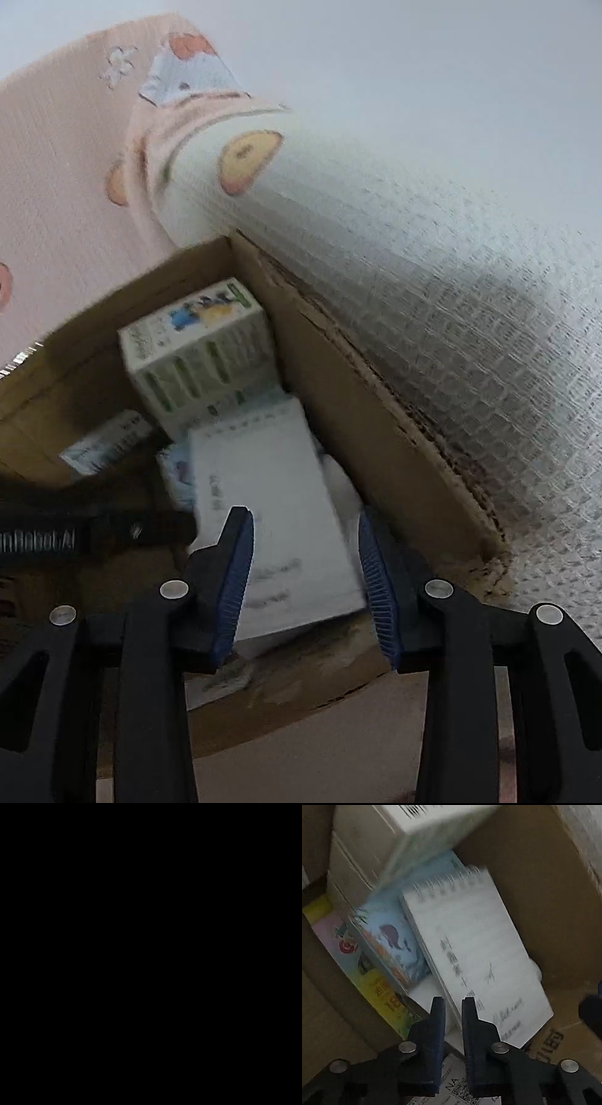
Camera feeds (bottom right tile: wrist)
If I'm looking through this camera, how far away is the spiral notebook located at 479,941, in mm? around 154 millimeters
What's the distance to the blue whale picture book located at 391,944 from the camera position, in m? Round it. around 0.14 meters
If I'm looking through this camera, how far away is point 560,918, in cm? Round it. around 17 centimeters
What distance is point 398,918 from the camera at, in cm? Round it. around 14 centimeters
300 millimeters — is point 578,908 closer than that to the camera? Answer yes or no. yes
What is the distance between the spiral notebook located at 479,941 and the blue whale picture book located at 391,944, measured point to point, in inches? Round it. around 2 inches
